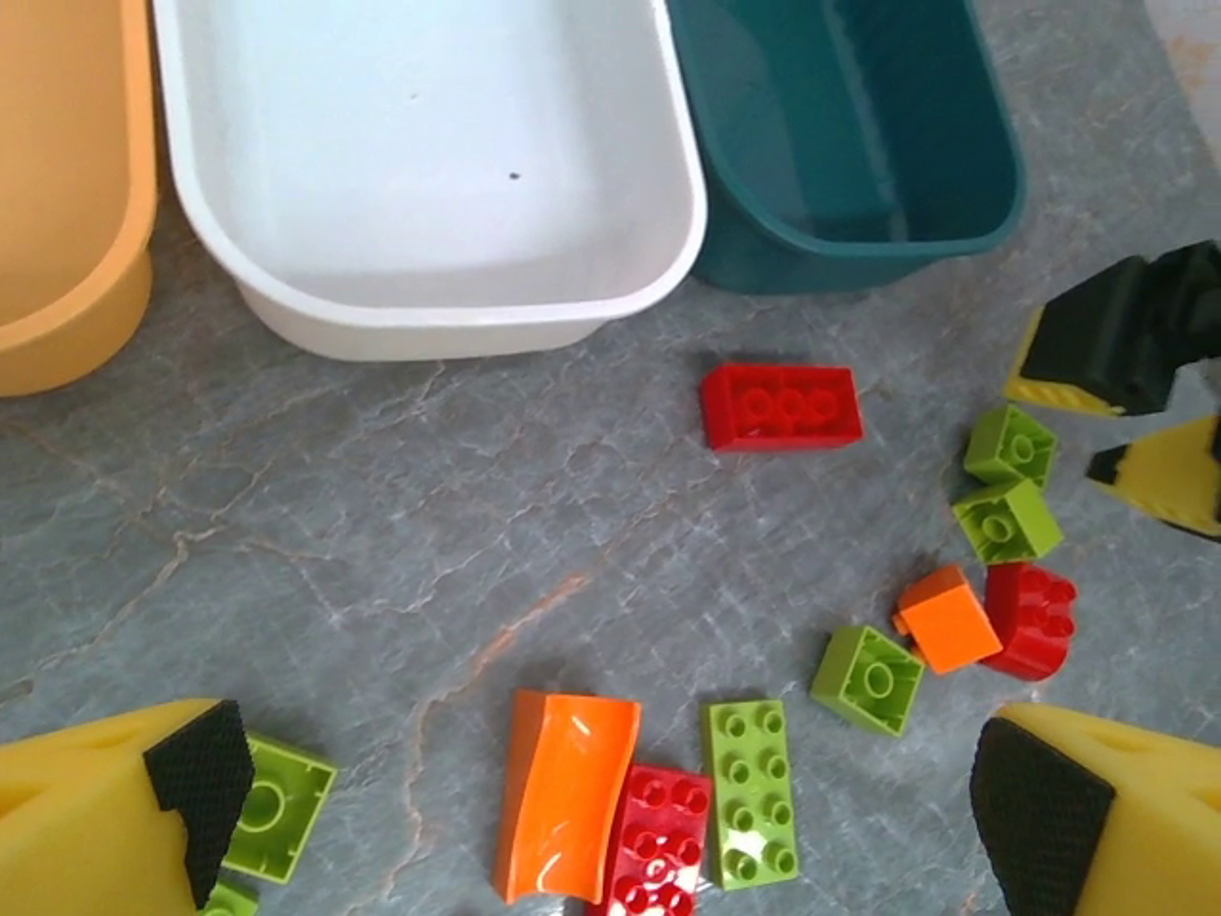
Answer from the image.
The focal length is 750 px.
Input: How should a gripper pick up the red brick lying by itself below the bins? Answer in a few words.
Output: Grip its two long sides from above.
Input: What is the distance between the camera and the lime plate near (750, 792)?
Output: 0.274 meters.
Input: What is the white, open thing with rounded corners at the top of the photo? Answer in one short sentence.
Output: It is an empty white plastic bin.
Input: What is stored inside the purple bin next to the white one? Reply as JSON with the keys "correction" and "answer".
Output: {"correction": "There is no purple bin; the ones beside the white bin are light orange and dark teal.", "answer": null}
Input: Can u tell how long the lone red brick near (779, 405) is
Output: 0.069 meters.
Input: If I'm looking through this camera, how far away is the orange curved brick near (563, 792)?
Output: 0.235 meters.
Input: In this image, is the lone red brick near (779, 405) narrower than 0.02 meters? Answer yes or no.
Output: No.
